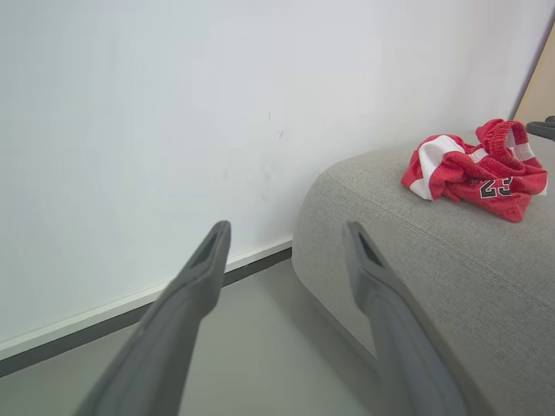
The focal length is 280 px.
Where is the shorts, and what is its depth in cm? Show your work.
Position in the image: (477, 171)
Opposite edges: (418, 146), (546, 180)
Size in the image = √((546 - 418)² + (180 - 146)²) = 132 px
True size ≈ 16.4 cm
Distance = focal length · true size / size in the image = 280 · 16.4 / 132 = 34.8 cm
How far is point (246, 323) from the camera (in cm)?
57.3
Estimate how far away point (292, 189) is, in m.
0.639
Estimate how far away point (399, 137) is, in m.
0.795
